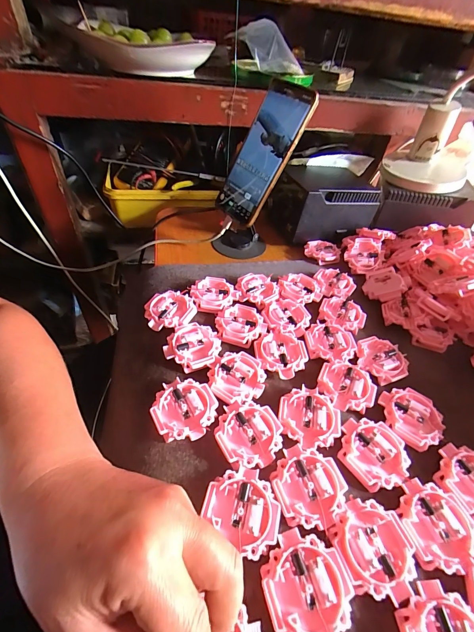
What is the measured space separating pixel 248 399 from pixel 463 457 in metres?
0.18

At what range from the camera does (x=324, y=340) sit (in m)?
0.33

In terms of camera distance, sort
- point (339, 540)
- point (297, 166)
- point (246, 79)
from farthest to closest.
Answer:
point (297, 166)
point (246, 79)
point (339, 540)

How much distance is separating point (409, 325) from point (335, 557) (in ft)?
0.82

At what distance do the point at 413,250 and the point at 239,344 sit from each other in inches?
11.29

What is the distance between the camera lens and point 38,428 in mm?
197

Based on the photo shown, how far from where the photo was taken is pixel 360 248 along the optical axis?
0.43 meters

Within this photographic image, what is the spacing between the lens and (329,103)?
1.570ft

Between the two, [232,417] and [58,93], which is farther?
[58,93]

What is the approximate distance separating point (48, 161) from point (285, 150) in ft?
1.16

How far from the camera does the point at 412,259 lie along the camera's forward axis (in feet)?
1.36

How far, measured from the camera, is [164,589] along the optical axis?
13.3 cm

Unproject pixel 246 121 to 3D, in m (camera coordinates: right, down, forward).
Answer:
(0.015, -0.310, 0.480)

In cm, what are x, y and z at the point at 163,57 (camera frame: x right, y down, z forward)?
(-9.2, -32.4, 37.6)

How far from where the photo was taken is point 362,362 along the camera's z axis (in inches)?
12.19

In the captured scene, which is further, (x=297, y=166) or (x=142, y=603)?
(x=297, y=166)

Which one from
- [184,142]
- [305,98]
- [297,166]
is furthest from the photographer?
[184,142]

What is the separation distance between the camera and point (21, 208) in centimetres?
52.0

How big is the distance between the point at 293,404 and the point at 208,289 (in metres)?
0.17

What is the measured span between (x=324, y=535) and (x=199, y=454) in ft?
0.34

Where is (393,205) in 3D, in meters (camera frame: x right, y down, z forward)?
(0.254, -0.179, 0.487)

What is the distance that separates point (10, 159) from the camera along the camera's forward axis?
445 millimetres

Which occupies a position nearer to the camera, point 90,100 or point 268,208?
point 90,100
